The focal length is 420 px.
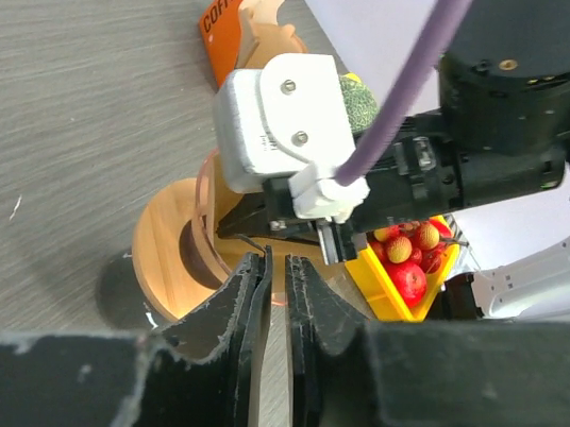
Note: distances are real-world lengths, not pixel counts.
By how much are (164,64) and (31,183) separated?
0.239m

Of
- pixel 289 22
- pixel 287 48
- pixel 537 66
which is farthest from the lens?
pixel 289 22

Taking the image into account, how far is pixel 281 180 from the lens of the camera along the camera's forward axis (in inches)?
5.61

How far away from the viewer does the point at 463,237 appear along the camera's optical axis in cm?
91.1

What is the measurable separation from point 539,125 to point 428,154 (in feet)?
0.169

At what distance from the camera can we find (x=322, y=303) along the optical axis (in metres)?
0.095

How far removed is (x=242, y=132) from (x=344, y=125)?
37mm

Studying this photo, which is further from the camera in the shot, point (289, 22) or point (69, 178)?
point (289, 22)

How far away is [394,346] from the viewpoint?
0.033 meters

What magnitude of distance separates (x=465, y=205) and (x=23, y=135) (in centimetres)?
38.8

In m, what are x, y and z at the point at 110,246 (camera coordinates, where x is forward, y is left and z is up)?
(0.405, 0.170, -0.033)

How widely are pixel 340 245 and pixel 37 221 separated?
30.3 cm

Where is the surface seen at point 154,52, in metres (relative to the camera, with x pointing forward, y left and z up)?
(0.530, 0.167, 0.206)

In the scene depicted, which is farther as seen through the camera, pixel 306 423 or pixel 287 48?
pixel 287 48

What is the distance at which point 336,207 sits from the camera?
5.17 inches

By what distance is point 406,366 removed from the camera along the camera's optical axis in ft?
0.106

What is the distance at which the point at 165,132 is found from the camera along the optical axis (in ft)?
1.630

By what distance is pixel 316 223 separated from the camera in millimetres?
199

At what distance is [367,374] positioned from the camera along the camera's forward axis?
0.109 ft

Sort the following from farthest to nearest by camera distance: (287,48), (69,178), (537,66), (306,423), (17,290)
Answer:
1. (287,48)
2. (69,178)
3. (17,290)
4. (537,66)
5. (306,423)

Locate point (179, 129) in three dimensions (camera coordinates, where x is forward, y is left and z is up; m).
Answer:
(0.513, 0.130, 0.104)

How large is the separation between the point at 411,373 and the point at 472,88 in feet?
0.456

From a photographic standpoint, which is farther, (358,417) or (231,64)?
(231,64)
